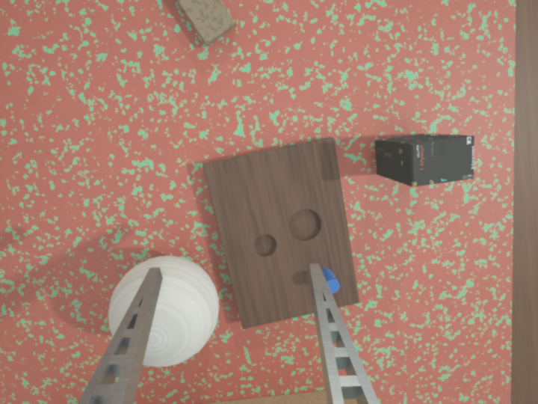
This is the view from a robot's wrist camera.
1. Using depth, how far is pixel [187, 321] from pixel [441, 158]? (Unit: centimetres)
16.8
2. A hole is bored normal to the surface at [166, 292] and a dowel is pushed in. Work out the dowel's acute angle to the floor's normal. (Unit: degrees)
48
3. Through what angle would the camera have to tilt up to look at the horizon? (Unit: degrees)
77
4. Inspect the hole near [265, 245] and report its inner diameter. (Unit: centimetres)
1.6
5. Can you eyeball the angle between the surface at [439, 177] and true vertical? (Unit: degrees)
89
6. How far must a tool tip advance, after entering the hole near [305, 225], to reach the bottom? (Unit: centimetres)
0.3
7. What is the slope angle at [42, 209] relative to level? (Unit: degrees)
0
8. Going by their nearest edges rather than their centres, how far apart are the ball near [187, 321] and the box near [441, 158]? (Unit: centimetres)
13.3
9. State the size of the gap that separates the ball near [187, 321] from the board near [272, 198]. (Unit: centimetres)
1.4
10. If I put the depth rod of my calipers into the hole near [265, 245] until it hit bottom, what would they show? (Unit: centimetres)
0.4
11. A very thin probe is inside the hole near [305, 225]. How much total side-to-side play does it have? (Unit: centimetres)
2.3
